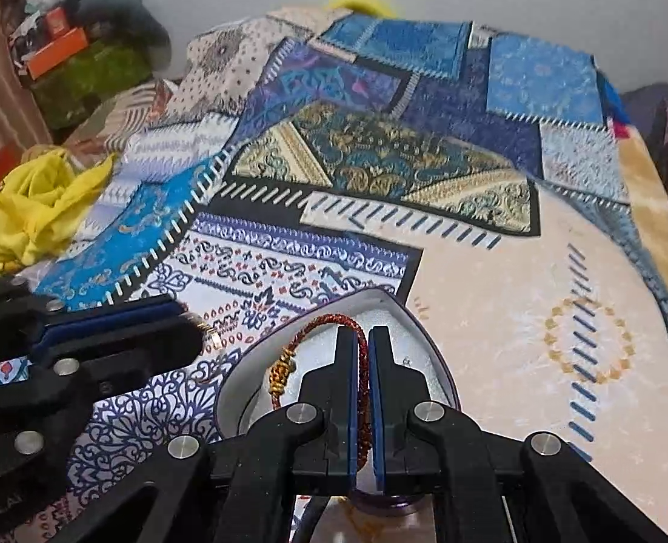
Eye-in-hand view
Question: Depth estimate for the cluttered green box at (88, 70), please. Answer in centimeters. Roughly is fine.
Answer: Around 112 cm.

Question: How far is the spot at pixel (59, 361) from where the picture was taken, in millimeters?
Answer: 82 mm or so.

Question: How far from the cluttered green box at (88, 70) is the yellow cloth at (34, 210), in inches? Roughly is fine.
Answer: I get 43 in.

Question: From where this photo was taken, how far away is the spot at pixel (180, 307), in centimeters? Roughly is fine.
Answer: 12 cm or so.

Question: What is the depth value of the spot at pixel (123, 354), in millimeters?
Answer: Roughly 97 mm.

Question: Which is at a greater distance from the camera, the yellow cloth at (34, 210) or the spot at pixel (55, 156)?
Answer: The spot at pixel (55, 156), by depth.

